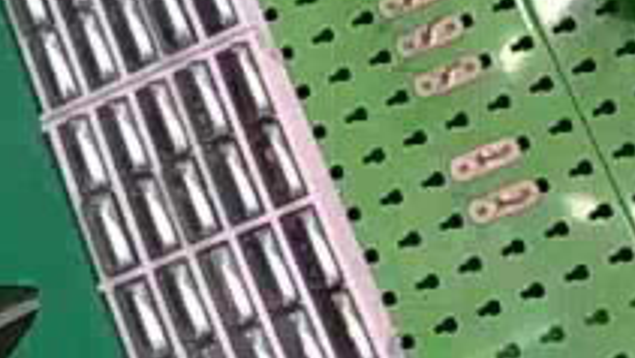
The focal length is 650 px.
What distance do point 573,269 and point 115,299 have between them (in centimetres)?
46.9

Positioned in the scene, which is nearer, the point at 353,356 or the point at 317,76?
the point at 353,356

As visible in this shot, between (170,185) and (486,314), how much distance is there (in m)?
0.371

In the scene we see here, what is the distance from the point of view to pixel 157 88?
1.978ft

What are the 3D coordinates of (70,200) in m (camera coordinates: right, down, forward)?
(-0.232, 0.019, 0.615)

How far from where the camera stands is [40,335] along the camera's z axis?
503mm

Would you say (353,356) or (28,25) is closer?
(353,356)

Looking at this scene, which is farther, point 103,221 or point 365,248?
point 365,248

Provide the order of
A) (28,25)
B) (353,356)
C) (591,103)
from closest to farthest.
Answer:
(353,356) < (28,25) < (591,103)

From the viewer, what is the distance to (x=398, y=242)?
72.9 cm

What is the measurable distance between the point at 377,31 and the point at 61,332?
1.465 feet

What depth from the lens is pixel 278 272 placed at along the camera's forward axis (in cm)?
58.6

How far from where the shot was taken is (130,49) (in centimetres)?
61.0

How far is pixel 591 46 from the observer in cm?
69.8

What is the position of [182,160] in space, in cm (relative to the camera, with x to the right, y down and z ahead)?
(-12.4, -1.7, 59.7)

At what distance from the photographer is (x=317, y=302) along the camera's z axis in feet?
1.907

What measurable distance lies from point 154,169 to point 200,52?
0.116m

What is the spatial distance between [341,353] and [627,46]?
17.73 inches

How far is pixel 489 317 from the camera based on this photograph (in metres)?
0.712

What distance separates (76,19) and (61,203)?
17.6 cm

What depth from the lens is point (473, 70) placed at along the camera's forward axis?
0.715 m

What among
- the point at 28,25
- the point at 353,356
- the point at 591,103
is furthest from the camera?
the point at 591,103

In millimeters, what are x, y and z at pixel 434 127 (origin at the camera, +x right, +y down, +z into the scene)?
(131, -58, 722)
